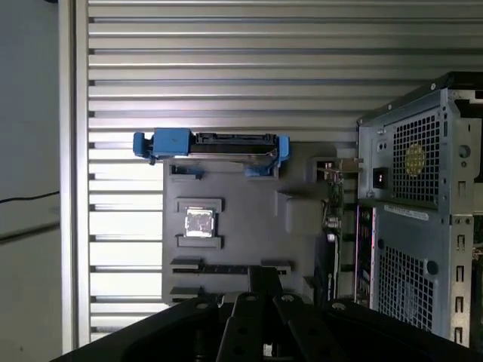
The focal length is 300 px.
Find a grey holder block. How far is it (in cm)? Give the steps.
Location: (185, 241)
Opposite edges: (176, 241), (222, 243)
Apparent size = sqrt((222 - 176)^2 + (243 - 241)^2) = 46 px
Physical size ≈ 5.5 cm
Distance = focal length * physical size / apparent size = 300 * 5.5 / 46 = 35.9 cm
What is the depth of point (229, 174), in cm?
36.9
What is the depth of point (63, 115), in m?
0.37
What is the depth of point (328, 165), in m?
0.32
